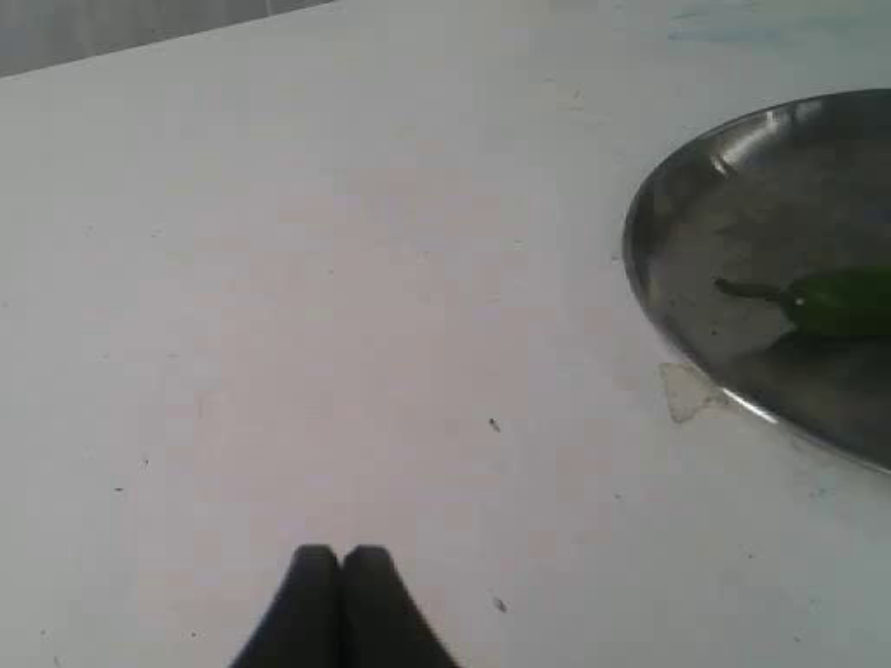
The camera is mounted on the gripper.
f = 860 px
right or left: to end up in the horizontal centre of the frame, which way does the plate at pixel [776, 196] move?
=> Left
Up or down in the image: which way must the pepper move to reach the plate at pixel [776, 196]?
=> Up
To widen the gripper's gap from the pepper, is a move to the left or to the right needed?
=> Left
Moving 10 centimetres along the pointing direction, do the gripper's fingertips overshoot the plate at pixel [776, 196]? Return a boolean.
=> False
